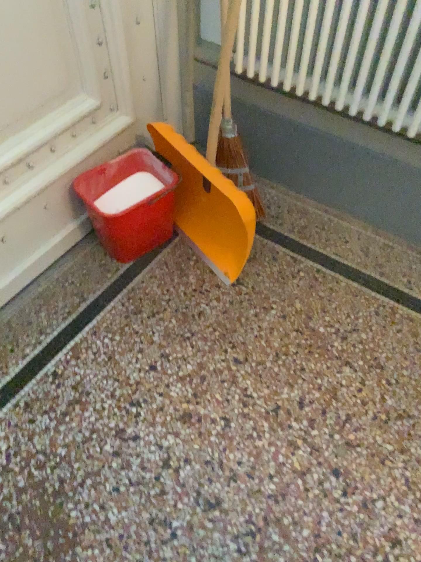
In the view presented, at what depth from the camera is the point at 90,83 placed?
142 cm

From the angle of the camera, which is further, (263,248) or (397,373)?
(263,248)

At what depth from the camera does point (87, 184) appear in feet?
4.94

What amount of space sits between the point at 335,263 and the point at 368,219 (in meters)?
0.24

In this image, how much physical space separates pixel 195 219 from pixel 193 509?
3.11 feet

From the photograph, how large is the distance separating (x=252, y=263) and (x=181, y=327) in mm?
355

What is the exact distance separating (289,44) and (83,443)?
1290 millimetres

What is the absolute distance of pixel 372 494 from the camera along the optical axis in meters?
1.16

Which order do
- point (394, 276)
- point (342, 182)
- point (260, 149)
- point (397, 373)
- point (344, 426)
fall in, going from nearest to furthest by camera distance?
point (344, 426), point (397, 373), point (394, 276), point (342, 182), point (260, 149)

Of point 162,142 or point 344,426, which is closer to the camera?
point 344,426

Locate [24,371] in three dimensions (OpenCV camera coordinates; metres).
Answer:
(-0.55, 0.28, 1.38)

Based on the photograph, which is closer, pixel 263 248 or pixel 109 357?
pixel 109 357

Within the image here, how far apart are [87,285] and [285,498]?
90cm

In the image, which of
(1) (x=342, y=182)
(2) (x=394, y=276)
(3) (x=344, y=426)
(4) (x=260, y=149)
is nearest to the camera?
(3) (x=344, y=426)

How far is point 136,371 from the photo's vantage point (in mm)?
1378

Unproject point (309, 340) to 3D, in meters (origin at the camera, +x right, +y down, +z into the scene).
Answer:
(0.31, 0.20, 1.43)

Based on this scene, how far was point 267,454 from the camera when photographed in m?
1.22

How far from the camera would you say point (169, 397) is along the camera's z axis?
4.35 feet

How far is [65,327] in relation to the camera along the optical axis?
1.47m

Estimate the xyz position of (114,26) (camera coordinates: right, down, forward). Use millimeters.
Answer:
(-282, -734, 1372)

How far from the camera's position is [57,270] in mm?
1601

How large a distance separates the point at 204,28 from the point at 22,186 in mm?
879

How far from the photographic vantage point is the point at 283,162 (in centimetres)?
178
